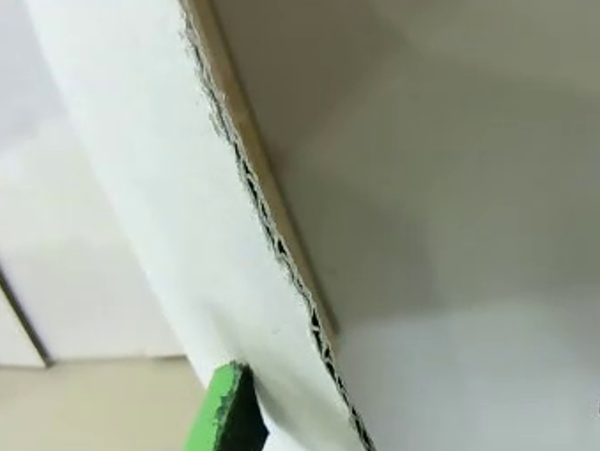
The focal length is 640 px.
**Question:** Please report the distance between the lens and the surface at (514, 252).
[A] 10.9 inches
[B] 4.1 inches
[C] 6.7 inches
**Answer:** A

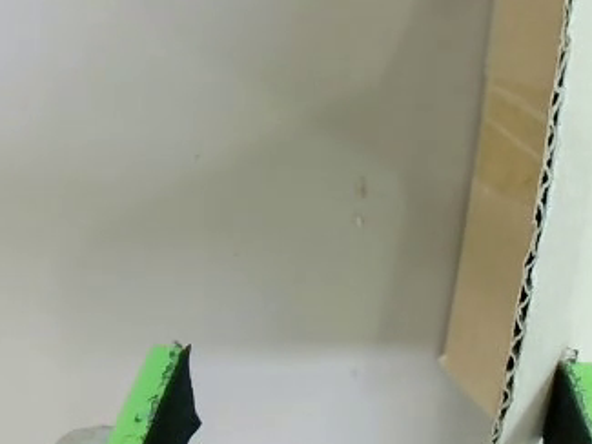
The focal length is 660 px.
**Question:** Please report the distance between the lens and the surface at (181, 46).
[A] 4.6 inches
[B] 9.9 inches
**Answer:** B

